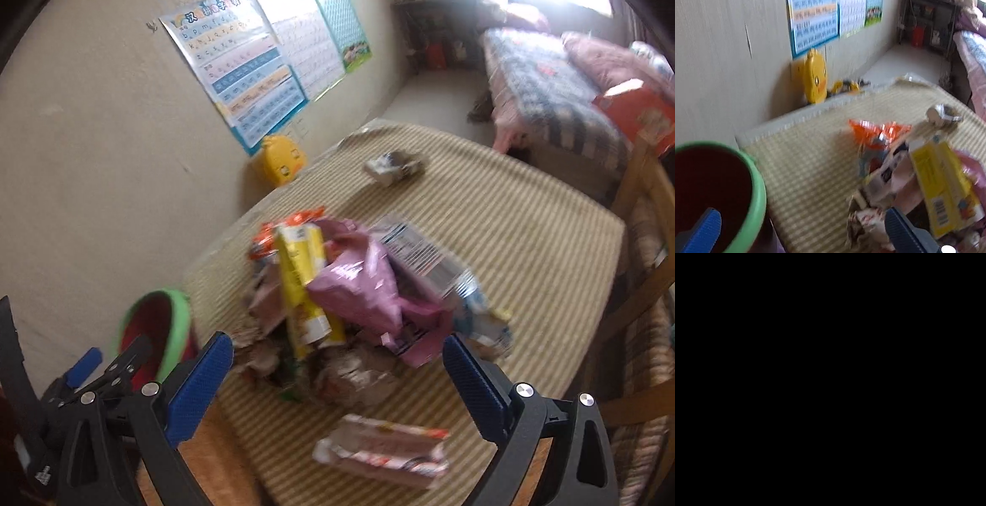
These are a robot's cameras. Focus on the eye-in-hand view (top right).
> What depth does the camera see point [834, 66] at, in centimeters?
109.1 cm.
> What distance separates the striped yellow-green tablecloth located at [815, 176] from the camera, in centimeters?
29.9 cm.
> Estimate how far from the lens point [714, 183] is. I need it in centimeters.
33.9 cm.
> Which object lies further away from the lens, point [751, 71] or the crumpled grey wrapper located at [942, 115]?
Point [751, 71].
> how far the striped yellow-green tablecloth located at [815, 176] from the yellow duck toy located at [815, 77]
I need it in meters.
0.553 m.
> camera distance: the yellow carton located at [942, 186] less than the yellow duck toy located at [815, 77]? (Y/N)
Y.
